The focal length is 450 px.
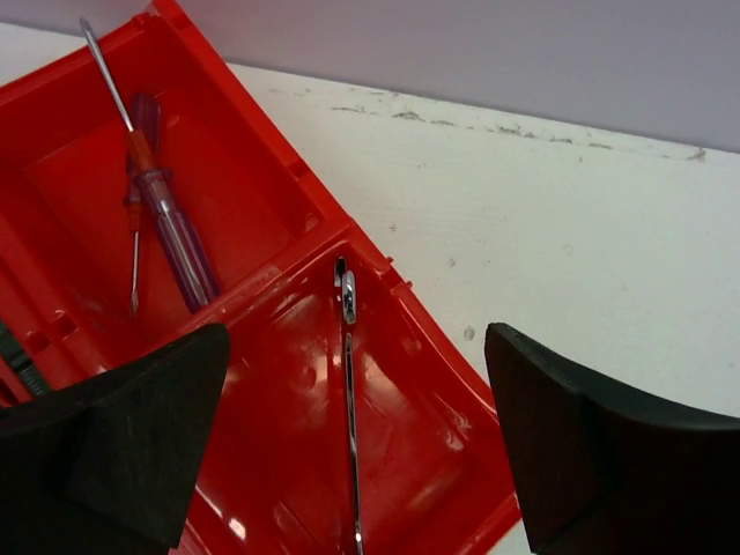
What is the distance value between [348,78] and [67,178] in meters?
0.177

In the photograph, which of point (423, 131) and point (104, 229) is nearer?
point (104, 229)

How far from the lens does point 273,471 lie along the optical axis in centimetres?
23.3

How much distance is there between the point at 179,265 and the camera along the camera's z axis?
0.226 m

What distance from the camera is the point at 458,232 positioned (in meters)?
0.285

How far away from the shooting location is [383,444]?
0.810 ft

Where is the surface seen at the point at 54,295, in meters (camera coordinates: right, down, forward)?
(-0.118, 0.004, 0.166)

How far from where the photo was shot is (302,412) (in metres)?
0.241

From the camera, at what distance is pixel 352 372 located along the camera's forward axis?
0.813 feet

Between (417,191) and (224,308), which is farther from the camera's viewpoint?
(417,191)

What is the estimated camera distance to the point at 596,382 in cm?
9.4

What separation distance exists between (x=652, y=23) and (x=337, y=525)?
313mm

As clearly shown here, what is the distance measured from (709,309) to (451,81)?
234mm

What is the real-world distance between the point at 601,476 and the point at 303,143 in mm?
249

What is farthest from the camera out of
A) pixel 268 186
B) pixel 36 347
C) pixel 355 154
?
pixel 355 154

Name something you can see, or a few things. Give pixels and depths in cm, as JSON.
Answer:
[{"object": "blue-handled screwdriver", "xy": [175, 231], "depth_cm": 22.5}, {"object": "silver wrench", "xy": [349, 405], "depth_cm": 24.4}]

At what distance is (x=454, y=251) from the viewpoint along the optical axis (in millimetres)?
282

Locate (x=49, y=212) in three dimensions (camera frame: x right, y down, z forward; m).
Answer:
(-0.166, -0.037, 0.229)
